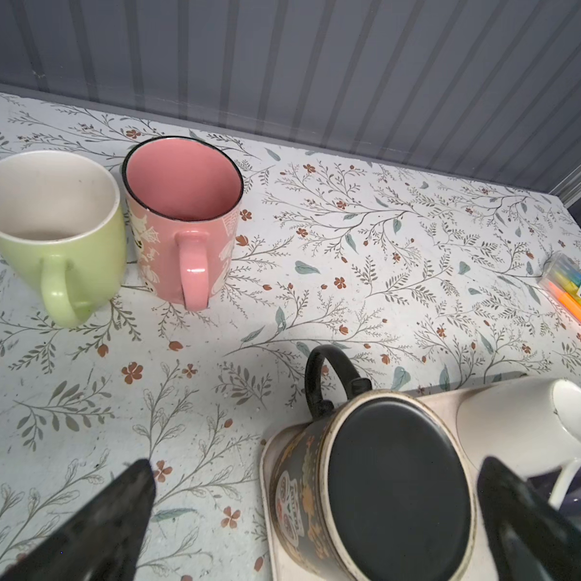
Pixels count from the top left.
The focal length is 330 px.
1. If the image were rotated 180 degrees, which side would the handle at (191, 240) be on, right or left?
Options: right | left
right
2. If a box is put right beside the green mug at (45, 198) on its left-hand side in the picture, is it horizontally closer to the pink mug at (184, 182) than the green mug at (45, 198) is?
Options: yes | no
no
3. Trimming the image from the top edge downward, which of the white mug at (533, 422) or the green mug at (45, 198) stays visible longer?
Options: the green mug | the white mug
the white mug
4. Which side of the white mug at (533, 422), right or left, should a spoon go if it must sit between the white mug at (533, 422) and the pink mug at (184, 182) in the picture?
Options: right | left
left
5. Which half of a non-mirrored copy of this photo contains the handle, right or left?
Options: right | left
left
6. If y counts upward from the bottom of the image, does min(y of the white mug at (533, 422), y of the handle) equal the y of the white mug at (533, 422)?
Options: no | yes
yes
